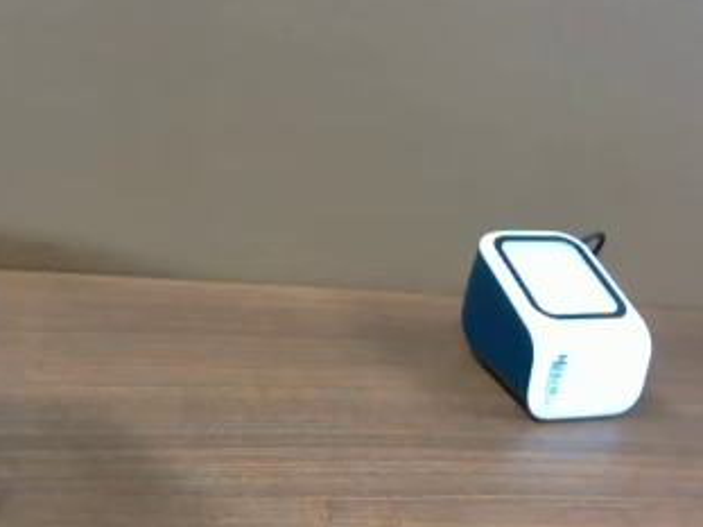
I'm curious, is the white barcode scanner narrower than 6 centimeters? no
Should the white barcode scanner be slid right or left to be centred horizontally, assuming the camera doesn't move? left
